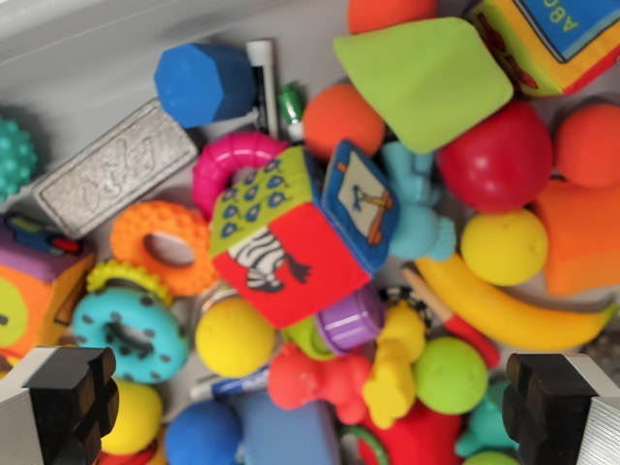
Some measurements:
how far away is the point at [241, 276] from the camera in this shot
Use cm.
30.0
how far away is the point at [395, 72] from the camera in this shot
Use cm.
28.6
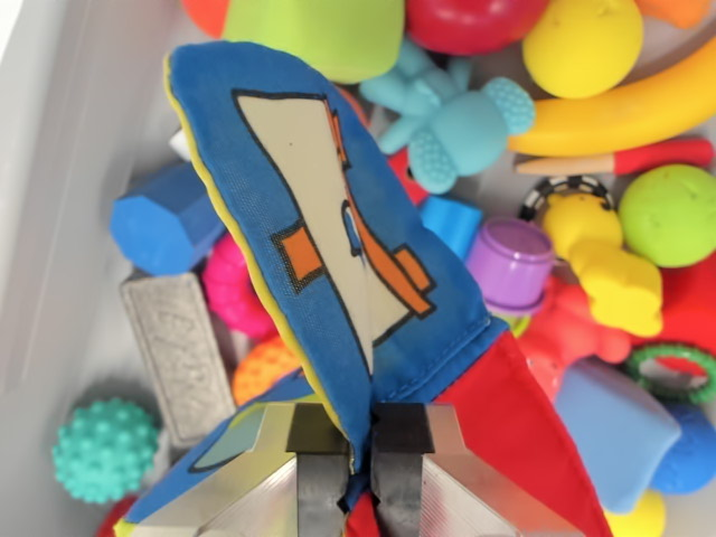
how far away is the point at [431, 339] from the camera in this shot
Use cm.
14.9
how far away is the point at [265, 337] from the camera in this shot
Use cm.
37.2
